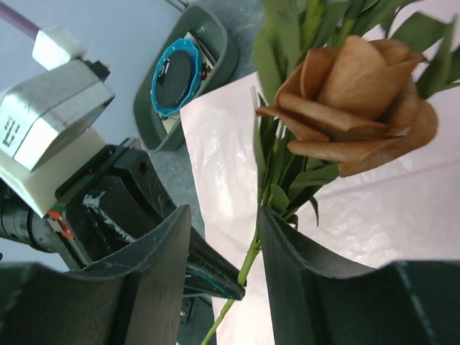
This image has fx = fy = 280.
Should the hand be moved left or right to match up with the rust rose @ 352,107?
right

